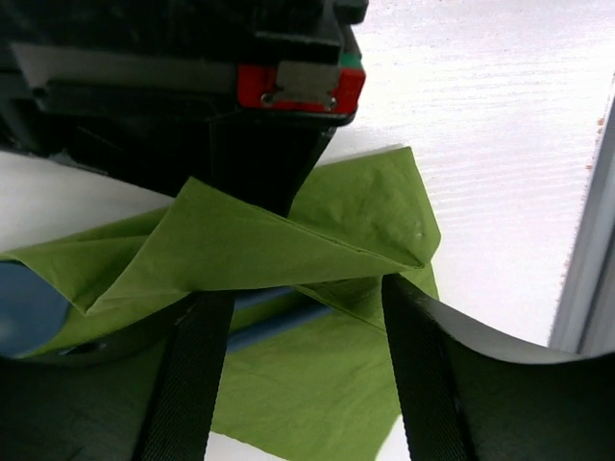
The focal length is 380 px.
The utensils at pixel (280, 318) lie at roughly 6.3 inches from the camera.
Pixel (135, 410) has a depth from the camera of 2.7 inches.
Measured from the camera, pixel (430, 379) is 3.6 inches away.
The straight-line distance between pixel (176, 321) and the utensils at pixel (280, 318) is 2.8 inches.
The scene depth at pixel (540, 339) is 7.4 inches.
The picture puts pixel (176, 321) at a depth of 3.7 inches.
As the crow flies, pixel (430, 379) to pixel (210, 305) is 2.6 inches.
The picture puts pixel (568, 172) at a depth of 6.1 inches.
